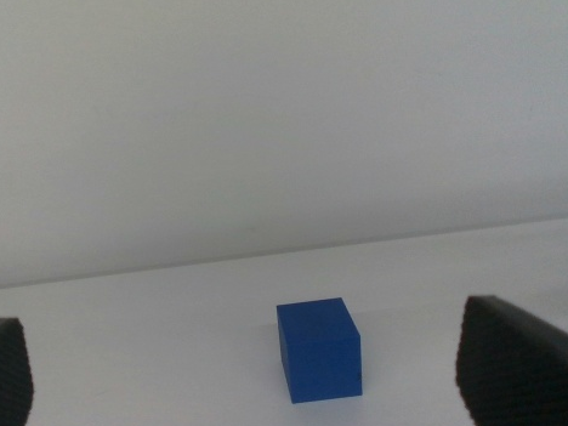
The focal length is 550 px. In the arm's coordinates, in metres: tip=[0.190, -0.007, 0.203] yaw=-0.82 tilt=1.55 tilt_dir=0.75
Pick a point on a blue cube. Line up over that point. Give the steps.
Blue cube: at (319, 351)
Spot straight below the gripper: below the picture
Error right in the picture ≈ 0.049 m
Error up in the picture ≈ 0.206 m
Picture right, in the arm's axes = (cos(yaw), sin(yaw)) = (cos(-0.82), sin(-0.82)) = (0.682, -0.731)
Picture up, in the arm's axes = (-sin(yaw), cos(yaw)) = (0.731, 0.682)
Move = error right × picture right + error up × picture up = 0.049 × (0.682, -0.731) + 0.206 × (0.731, 0.682) = (0.184, 0.105) m
New position = tip + move = (0.190, -0.007) + (0.184, 0.105) = (0.374, 0.098) m
Length of the move = √(0.184² + 0.105²) = 0.212 m
Lined up before moving (within 0.02 m)? 0.212 ≥ 0.02, so no
